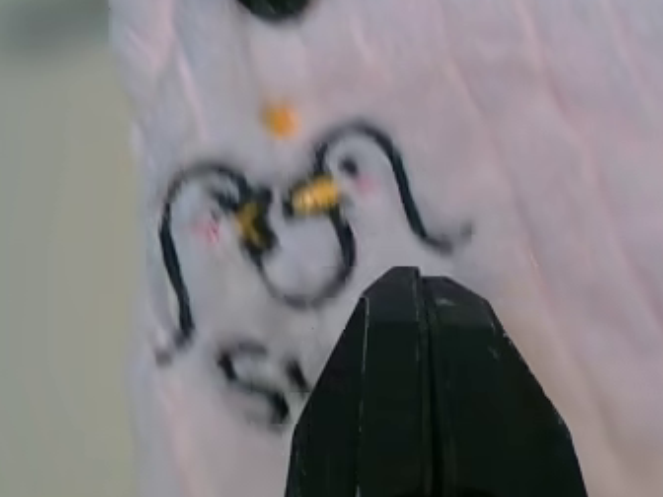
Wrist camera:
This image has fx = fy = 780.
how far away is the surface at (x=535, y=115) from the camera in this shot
128 mm
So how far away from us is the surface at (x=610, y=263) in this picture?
119 mm
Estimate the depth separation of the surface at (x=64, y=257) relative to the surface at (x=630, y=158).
35 mm
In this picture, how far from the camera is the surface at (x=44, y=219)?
165 mm
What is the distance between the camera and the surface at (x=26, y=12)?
198 mm
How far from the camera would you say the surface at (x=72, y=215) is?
166 mm
